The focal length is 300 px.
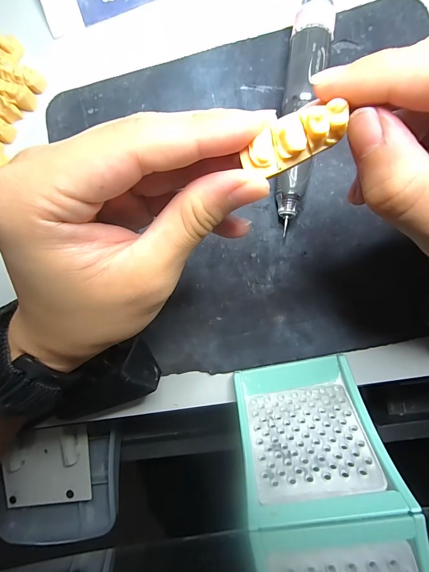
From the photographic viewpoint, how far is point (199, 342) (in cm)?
21.6

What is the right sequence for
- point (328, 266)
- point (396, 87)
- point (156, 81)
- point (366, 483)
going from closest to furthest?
point (396, 87) < point (366, 483) < point (328, 266) < point (156, 81)

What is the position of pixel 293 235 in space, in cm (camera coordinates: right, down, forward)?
(5.6, -3.6, 21.5)

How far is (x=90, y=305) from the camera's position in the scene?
4.59 inches

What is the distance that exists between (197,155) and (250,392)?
16.0 centimetres

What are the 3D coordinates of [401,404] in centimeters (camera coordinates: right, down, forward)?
(18.8, 11.9, 30.3)

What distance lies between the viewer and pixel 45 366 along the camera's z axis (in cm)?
14.1

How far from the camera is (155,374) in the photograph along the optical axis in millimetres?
194

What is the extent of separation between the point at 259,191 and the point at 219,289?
4.59 inches

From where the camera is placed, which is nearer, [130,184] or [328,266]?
[130,184]

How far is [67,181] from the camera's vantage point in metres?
0.091

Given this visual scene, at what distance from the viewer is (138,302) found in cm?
12.0

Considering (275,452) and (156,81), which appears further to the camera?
(156,81)

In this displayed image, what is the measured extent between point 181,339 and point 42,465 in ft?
0.706

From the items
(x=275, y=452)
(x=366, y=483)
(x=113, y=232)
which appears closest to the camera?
(x=113, y=232)

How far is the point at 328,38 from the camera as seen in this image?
0.202 metres

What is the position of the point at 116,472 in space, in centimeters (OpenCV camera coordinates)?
(-9.7, 18.5, 29.9)

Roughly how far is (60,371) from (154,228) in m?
0.086

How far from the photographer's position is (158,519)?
1.467 feet

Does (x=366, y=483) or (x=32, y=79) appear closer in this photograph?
(x=366, y=483)

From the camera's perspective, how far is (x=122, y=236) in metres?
0.118

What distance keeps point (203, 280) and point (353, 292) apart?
103 millimetres

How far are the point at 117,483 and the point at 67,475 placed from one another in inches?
1.92
